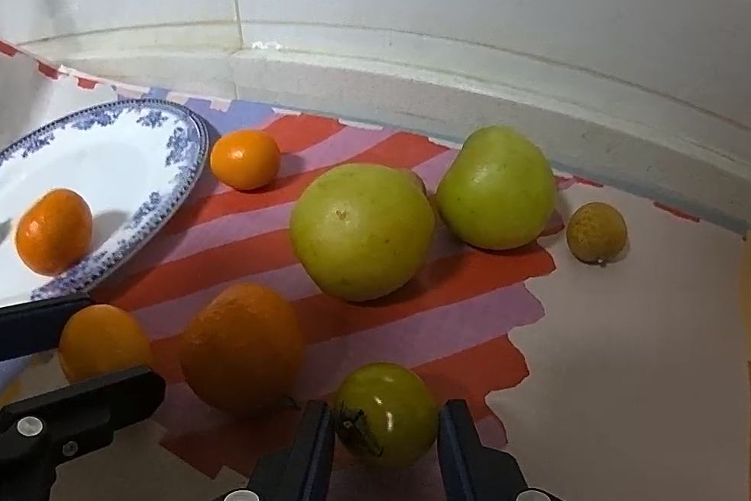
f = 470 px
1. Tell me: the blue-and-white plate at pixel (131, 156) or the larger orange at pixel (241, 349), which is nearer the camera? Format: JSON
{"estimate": "larger orange"}
